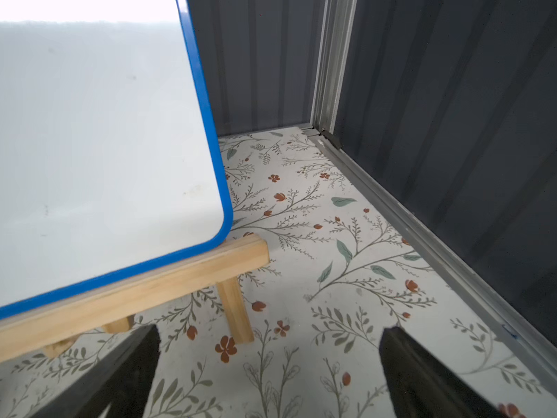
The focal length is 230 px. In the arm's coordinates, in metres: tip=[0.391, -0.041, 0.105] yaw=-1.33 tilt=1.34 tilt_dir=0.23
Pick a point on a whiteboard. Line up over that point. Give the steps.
Whiteboard: at (67, 144)
Where the gripper would land: (270, 405)
Offset right in the picture ≈ -0.096 m
Offset up in the picture ≈ 0.058 m
Picture right, in the arm's axes = (cos(yaw), sin(yaw)) = (cos(-1.33), sin(-1.33)) = (0.238, -0.971)
Picture up, in the arm's axes = (-sin(yaw), cos(yaw)) = (0.971, 0.238)
Move = offset right * picture right + offset up * picture up = -0.096 * (0.238, -0.971) + 0.058 * (0.971, 0.238) = (0.033, 0.107) m
New position = tip + move = (0.391, -0.041) + (0.033, 0.107) = (0.424, 0.066) m
Distance to move = sqrt(0.033^2 + 0.107^2) = 0.112 m
Already lined up (within 0.02 m)? 0.112 >= 0.02, so no
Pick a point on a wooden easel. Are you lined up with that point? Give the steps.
Wooden easel: at (179, 275)
Where the gripper would land: (270, 405)
Offset right in the picture ≈ -0.051 m
Offset up in the picture ≈ 0.033 m
Picture right, in the arm's axes = (cos(yaw), sin(yaw)) = (cos(-1.33), sin(-1.33)) = (0.238, -0.971)
Picture up, in the arm's axes = (-sin(yaw), cos(yaw)) = (0.971, 0.238)
Move = offset right * picture right + offset up * picture up = -0.051 * (0.238, -0.971) + 0.033 * (0.971, 0.238) = (0.020, 0.057) m
New position = tip + move = (0.391, -0.041) + (0.020, 0.057) = (0.411, 0.016) m
Distance to move = sqrt(0.020^2 + 0.057^2) = 0.060 m
Lined up (within 0.02 m)? 0.060 >= 0.02, so no
